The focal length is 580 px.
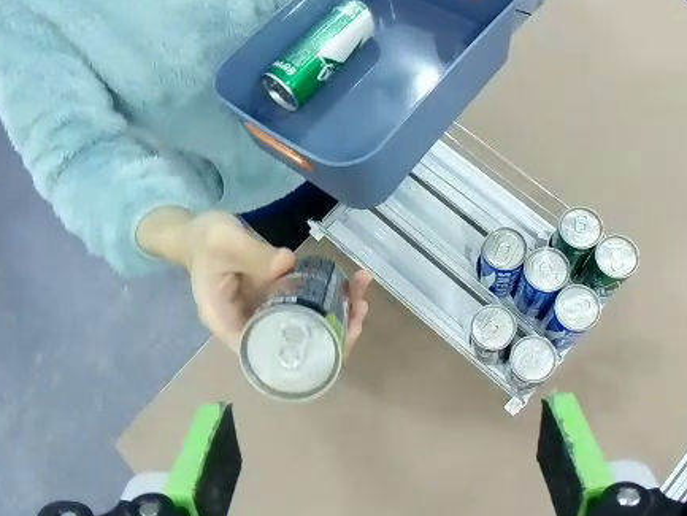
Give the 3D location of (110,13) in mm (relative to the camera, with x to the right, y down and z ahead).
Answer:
(-236, -237, 498)

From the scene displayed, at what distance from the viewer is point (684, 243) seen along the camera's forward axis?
0.708m

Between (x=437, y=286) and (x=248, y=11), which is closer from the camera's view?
(x=248, y=11)

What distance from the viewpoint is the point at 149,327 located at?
181.1cm

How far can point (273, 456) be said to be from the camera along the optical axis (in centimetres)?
73.7

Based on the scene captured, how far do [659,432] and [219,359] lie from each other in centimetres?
61.1

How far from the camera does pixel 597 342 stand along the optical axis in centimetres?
69.6

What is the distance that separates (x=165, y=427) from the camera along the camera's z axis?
2.558 ft

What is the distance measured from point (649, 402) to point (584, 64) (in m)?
0.531

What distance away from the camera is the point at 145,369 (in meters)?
1.769

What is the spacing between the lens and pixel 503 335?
604 mm

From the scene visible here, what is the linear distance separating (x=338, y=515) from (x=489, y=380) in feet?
0.872

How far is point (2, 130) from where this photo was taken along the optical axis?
226.4 centimetres

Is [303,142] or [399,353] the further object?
[399,353]

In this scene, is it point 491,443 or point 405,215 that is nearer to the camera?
point 491,443

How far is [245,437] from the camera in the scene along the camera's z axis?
0.752m

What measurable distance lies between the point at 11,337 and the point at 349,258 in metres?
1.712

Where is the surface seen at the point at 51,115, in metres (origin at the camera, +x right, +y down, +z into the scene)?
(-0.292, -0.137, 0.503)

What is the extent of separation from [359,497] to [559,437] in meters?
0.638

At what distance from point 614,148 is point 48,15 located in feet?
2.491

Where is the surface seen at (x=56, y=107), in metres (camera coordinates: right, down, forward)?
(-0.287, -0.145, 0.504)

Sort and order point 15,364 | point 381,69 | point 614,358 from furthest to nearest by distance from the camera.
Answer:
point 15,364, point 614,358, point 381,69

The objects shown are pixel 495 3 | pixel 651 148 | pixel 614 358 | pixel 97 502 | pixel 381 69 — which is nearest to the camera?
pixel 495 3
